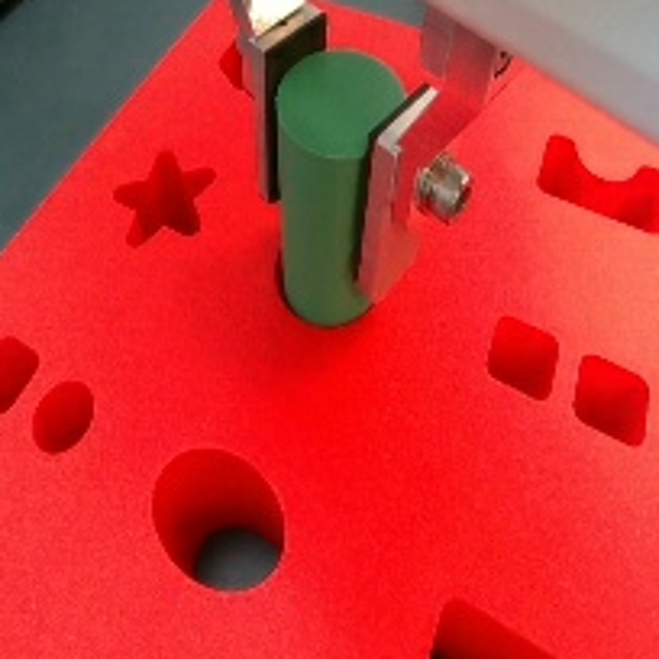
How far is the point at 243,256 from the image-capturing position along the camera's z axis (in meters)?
0.168

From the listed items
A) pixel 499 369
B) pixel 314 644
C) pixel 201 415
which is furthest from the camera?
pixel 499 369

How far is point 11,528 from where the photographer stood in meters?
0.129

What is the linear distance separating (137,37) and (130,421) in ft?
0.813

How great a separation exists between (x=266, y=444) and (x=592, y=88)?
3.95 inches

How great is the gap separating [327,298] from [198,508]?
0.215 ft

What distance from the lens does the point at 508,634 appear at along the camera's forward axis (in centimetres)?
12.1

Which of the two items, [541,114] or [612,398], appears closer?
[612,398]

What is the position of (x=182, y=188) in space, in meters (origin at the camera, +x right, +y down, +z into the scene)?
(-0.058, -0.042, 0.196)

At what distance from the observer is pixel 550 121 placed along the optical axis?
0.196 m

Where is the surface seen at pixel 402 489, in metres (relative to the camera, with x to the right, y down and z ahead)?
(0.019, 0.031, 0.133)

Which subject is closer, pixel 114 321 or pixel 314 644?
pixel 314 644

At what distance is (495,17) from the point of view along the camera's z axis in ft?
0.233

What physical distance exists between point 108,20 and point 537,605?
35.0 cm

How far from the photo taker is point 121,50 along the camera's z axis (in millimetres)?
312

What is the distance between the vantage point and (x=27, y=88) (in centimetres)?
29.6

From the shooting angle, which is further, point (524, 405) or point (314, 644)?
point (524, 405)

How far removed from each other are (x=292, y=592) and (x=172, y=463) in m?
0.043

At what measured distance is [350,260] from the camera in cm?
13.9

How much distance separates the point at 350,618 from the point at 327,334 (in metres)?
0.061

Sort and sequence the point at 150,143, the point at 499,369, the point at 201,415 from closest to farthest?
the point at 201,415 → the point at 499,369 → the point at 150,143

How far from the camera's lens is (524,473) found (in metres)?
0.135

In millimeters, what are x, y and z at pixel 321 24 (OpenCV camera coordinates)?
(-2, -60, 132)
